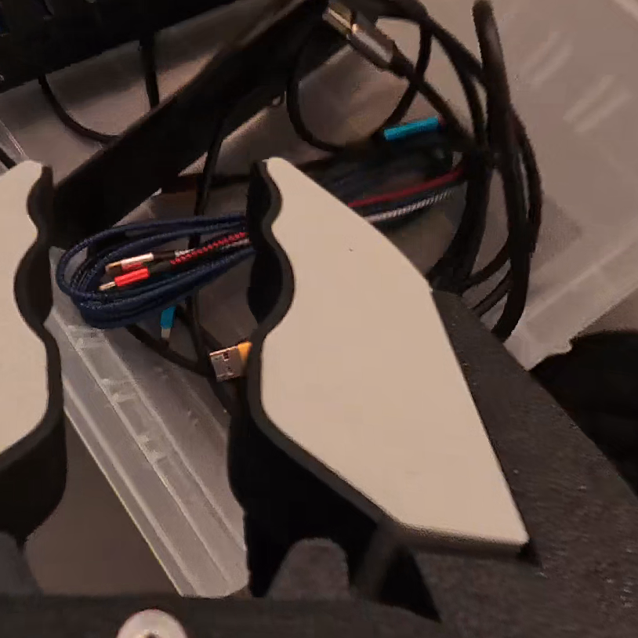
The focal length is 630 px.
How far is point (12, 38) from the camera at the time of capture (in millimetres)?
255

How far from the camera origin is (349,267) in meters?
0.101

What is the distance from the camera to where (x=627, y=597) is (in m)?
0.071

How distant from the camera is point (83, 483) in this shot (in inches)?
11.37

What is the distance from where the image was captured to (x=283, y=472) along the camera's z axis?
74 millimetres

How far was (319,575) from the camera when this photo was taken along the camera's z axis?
0.064m

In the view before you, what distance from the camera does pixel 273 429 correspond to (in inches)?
2.99
